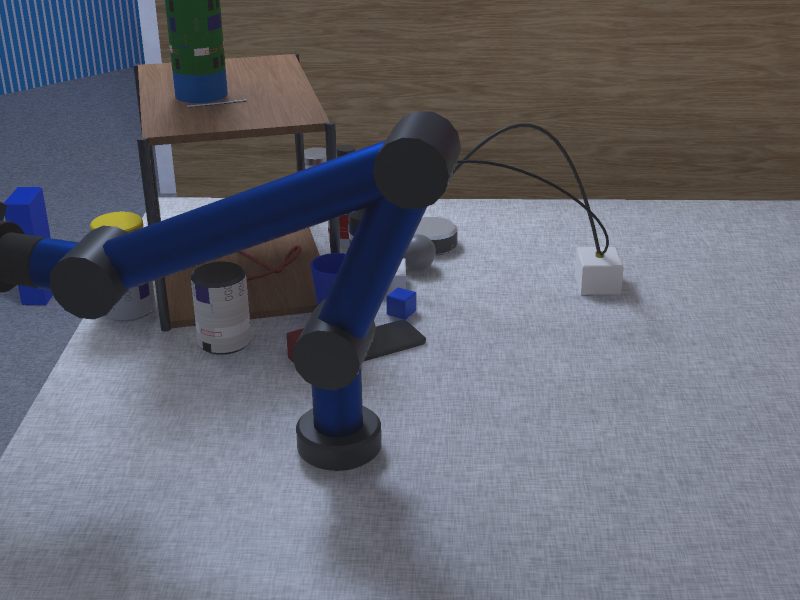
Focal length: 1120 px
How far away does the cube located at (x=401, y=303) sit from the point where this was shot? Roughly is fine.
1.6 meters from the camera.

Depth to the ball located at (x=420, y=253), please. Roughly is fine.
It's about 1.7 meters away.

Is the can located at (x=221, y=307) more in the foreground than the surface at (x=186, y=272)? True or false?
True.

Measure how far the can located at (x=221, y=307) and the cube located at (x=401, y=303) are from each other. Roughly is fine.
Around 0.3 meters, point to point.

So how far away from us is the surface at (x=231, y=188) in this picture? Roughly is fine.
That's 2.2 meters.

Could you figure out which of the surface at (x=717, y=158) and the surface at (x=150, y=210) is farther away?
The surface at (x=717, y=158) is further away.

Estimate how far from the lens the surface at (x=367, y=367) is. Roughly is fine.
I'd estimate 1.5 meters.

